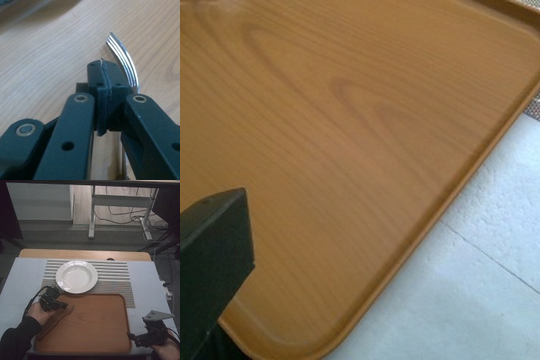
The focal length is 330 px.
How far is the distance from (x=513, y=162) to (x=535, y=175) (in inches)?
0.54

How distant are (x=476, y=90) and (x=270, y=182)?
0.139 meters

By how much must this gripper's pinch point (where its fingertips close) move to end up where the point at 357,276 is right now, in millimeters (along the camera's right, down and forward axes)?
(-17, 42, 53)

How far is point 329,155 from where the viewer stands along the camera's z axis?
0.198 meters

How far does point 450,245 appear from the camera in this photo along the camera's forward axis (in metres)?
0.168

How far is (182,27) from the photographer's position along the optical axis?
10.65 inches

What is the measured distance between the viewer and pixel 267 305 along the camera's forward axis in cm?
16.5

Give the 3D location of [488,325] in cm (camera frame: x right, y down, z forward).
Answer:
(6.0, 6.9, 14.9)

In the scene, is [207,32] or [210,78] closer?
[210,78]

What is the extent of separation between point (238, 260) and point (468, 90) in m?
0.174

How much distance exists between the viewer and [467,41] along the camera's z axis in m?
0.222

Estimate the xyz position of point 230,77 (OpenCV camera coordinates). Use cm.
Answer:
(-9.2, -7.4, 23.9)

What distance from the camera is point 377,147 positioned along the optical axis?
19.5 cm

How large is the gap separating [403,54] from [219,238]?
7.46 inches

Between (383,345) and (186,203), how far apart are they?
5.40 inches

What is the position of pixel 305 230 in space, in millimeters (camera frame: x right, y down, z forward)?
(-29, 27, 179)

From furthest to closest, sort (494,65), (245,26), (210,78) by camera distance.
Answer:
(245,26), (210,78), (494,65)

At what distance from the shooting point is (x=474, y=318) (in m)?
0.151

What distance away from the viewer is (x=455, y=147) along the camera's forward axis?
188 millimetres

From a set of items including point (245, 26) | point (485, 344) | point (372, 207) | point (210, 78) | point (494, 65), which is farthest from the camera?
point (245, 26)

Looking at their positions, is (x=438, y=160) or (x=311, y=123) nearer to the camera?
(x=438, y=160)

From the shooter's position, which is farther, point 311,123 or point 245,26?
point 245,26

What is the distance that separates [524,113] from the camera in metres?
0.195

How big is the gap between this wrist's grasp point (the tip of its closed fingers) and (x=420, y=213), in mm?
66

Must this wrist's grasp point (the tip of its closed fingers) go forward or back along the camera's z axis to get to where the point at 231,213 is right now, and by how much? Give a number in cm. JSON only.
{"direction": "back", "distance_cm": 3.0}

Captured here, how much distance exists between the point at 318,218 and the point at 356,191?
0.084 ft

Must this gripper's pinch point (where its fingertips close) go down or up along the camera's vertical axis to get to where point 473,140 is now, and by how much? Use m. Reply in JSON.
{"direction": "up", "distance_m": 0.030}
